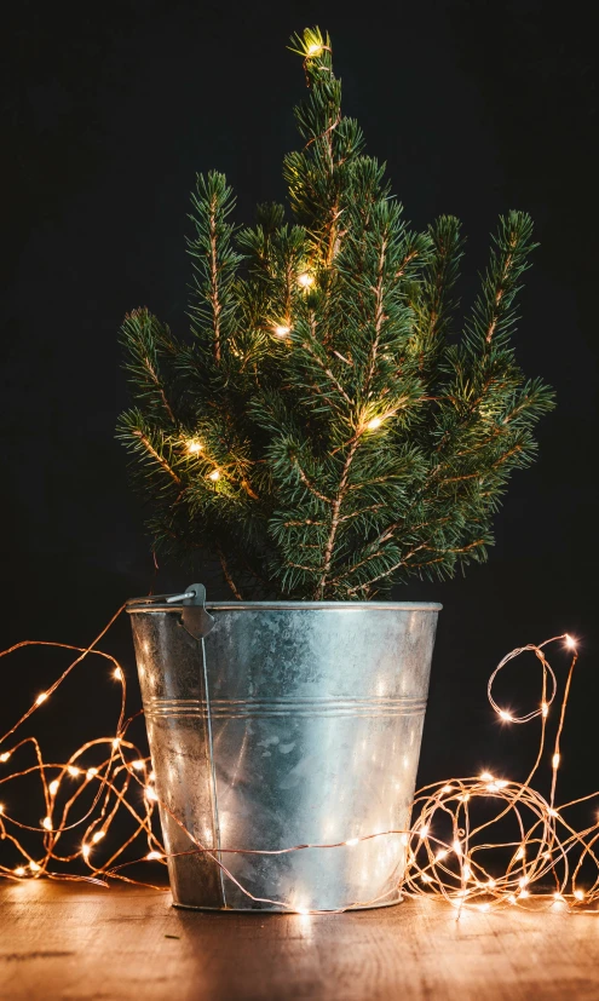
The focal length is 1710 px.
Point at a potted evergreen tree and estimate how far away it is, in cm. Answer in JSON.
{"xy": [312, 507], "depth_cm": 105.7}
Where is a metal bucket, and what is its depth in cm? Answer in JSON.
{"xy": [286, 746], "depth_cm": 105.0}
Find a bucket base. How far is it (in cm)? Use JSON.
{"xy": [288, 913], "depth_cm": 104.5}
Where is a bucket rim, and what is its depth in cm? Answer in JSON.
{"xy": [283, 607], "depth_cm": 105.0}
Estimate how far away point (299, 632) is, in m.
1.053
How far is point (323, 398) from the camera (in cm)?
104.0
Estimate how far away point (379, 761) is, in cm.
107.3
